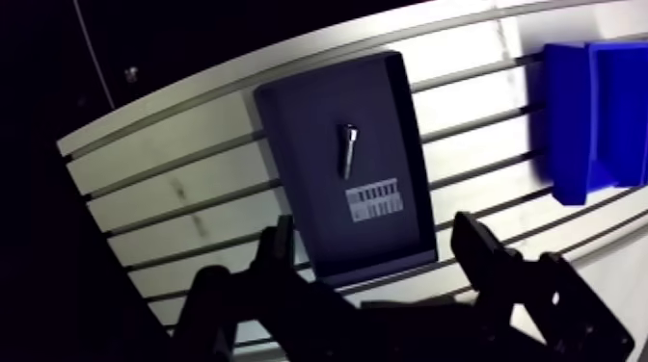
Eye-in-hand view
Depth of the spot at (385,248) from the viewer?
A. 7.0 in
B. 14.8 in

B

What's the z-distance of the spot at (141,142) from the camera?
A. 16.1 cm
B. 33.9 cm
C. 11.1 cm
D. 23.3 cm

B

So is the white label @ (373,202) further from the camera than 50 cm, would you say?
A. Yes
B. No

B

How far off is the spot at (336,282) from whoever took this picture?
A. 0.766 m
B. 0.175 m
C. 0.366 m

C

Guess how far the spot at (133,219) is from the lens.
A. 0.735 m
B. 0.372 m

B

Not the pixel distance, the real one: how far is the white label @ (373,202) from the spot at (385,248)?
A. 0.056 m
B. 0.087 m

A

